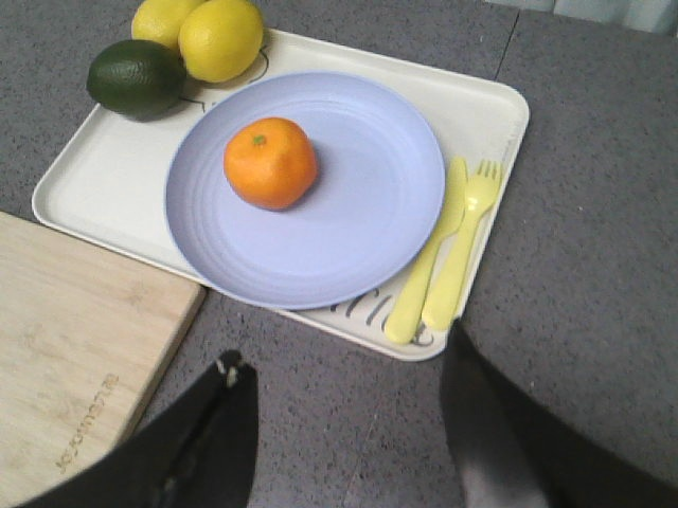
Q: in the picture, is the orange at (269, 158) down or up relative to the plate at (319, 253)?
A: Up.
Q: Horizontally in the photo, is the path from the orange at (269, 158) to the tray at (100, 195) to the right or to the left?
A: Left.
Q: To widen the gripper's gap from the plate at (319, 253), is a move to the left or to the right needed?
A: Right.
